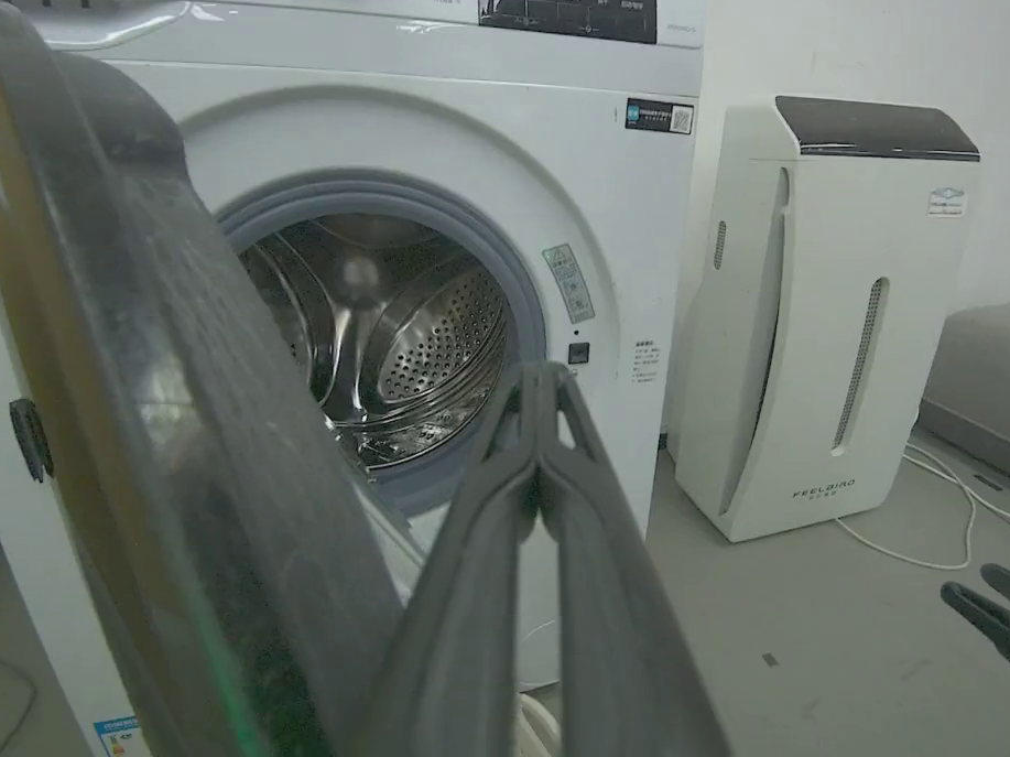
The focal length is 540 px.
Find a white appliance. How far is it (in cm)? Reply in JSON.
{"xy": [846, 174], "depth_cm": 72.5}
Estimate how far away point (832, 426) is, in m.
0.915
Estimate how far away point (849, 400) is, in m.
0.928
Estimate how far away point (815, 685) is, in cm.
73.8
